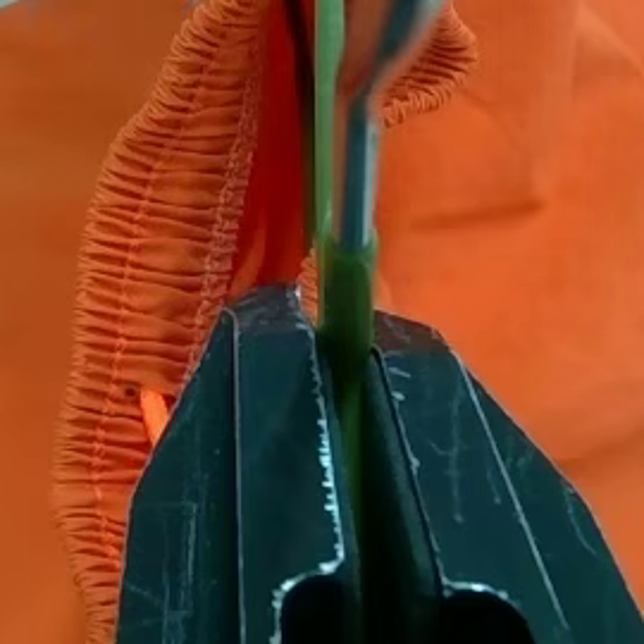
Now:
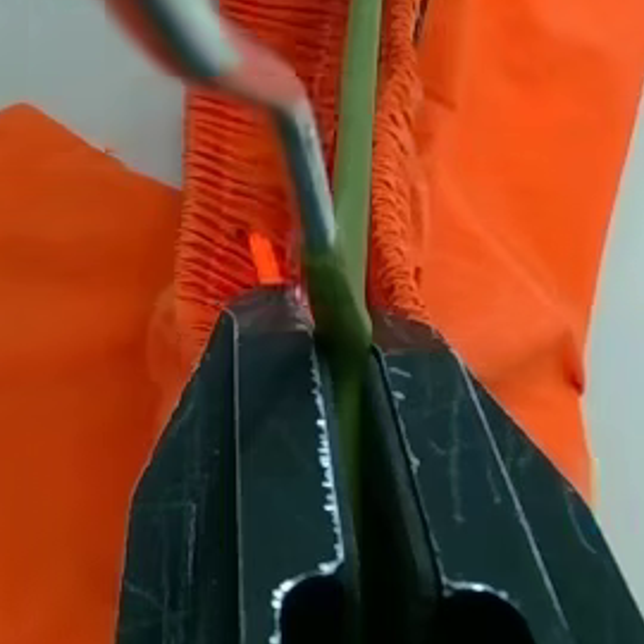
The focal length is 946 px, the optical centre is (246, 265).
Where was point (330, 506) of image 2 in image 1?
on the gripper
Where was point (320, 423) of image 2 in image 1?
on the gripper
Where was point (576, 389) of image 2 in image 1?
out of view
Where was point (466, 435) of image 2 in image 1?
on the gripper
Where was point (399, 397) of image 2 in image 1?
on the gripper
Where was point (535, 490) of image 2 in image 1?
on the gripper
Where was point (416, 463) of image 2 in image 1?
on the gripper
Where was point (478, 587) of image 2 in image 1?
on the gripper
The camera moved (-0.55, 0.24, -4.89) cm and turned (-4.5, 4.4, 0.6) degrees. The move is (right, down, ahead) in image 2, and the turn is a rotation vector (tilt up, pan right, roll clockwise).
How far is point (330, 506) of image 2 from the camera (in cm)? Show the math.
Match in image 1: it moves with the camera, so can't triangulate
Depth by eye ≈ 6.3 cm
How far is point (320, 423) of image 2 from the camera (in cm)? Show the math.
Match in image 1: it moves with the camera, so can't triangulate
Depth by eye ≈ 6.8 cm
